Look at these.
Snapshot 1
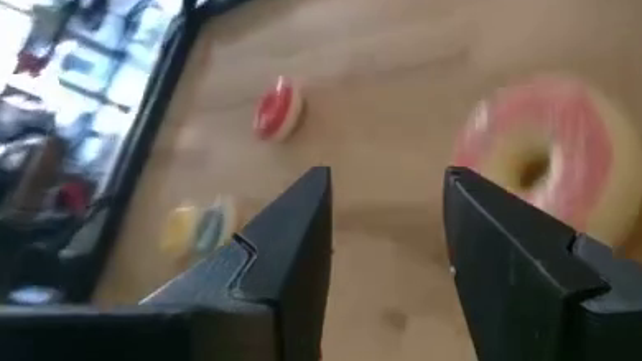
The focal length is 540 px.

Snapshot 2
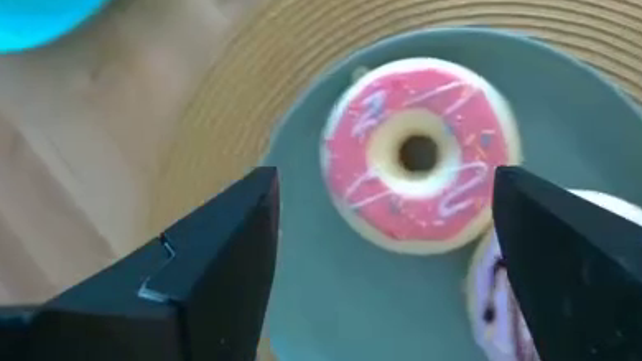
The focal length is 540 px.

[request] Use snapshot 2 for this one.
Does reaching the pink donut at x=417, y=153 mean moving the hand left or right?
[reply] Hmm, right.
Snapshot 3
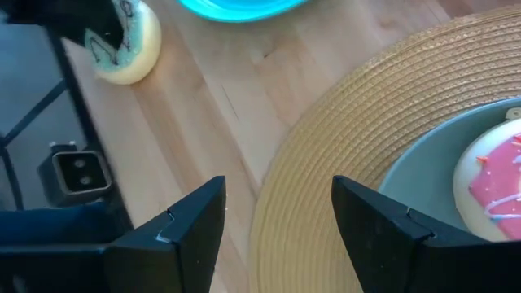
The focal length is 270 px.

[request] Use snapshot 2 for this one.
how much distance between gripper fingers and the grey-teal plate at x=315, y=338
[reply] roughly 17.6 cm
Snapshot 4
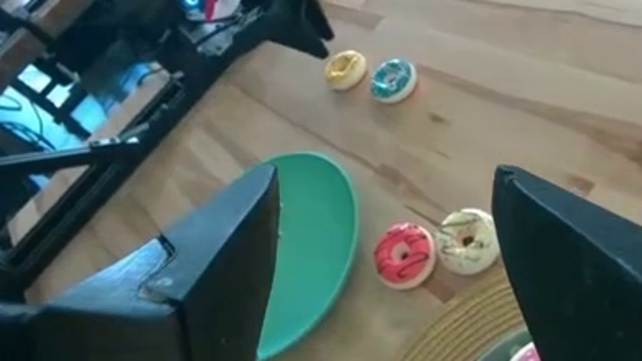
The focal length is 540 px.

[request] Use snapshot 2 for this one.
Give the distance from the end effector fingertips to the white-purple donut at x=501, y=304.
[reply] 12.1 cm from the fingertips.
